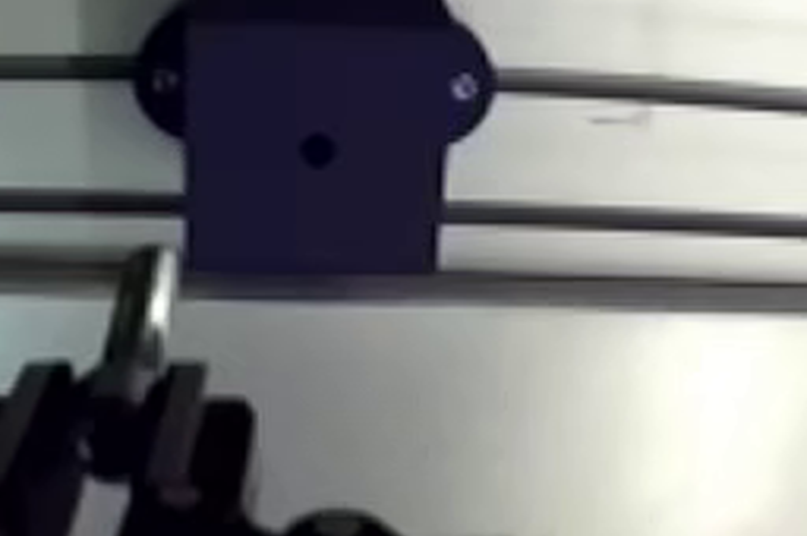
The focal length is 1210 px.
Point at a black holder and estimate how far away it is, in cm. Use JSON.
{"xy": [313, 74], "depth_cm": 32.8}
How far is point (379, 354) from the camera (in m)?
0.445
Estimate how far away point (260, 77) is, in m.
0.328
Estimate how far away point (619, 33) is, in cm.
39.6
